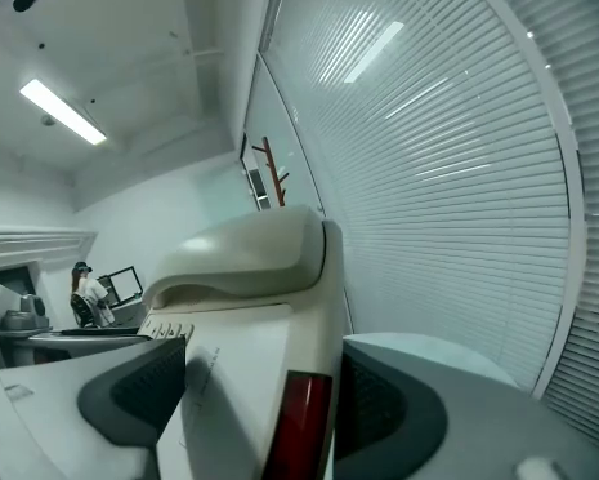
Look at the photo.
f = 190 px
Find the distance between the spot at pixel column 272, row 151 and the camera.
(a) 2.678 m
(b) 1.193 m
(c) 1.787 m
c
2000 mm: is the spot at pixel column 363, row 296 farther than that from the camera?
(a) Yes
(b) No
b
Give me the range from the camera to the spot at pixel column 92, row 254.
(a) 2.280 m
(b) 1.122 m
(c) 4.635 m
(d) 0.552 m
a
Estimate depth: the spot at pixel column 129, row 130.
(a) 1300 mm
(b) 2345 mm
b
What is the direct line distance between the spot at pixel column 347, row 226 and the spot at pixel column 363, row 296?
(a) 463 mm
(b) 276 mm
a
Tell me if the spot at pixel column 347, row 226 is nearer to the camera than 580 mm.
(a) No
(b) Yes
a
